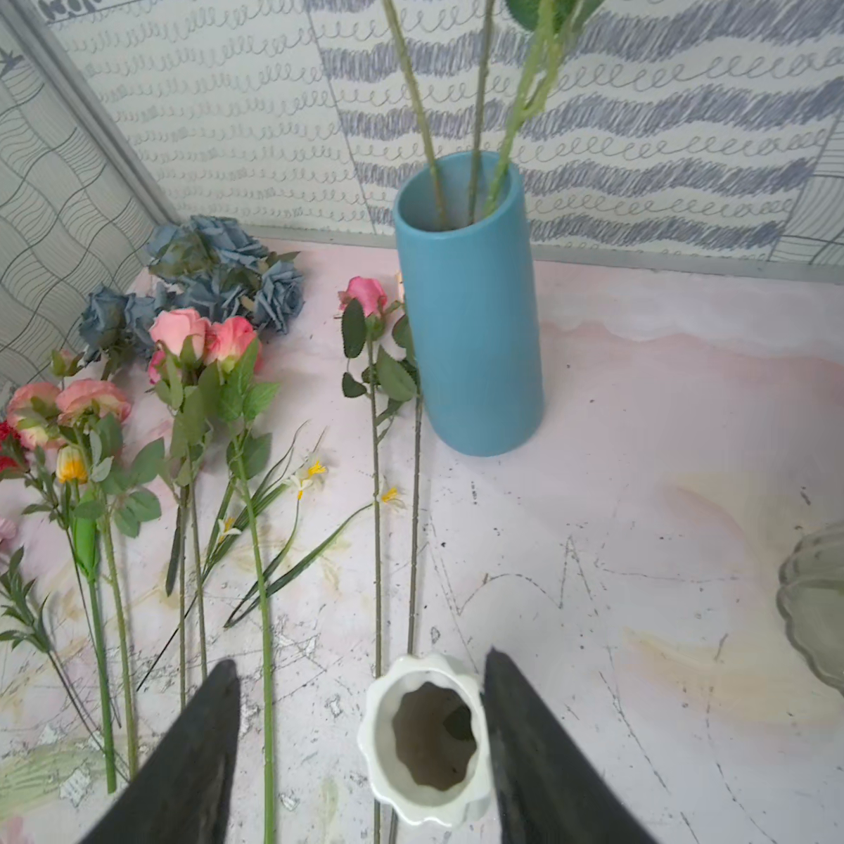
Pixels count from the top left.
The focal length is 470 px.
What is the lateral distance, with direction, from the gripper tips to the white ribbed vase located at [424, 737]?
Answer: It's 27 millimetres to the right.
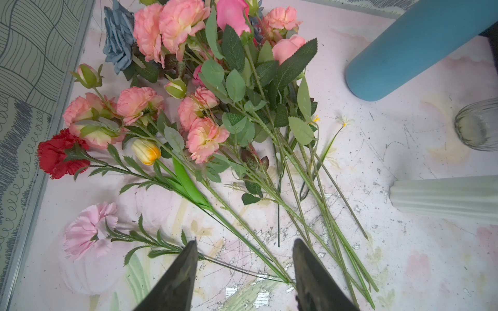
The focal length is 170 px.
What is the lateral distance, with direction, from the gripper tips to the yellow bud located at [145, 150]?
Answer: It's 153 millimetres to the left.
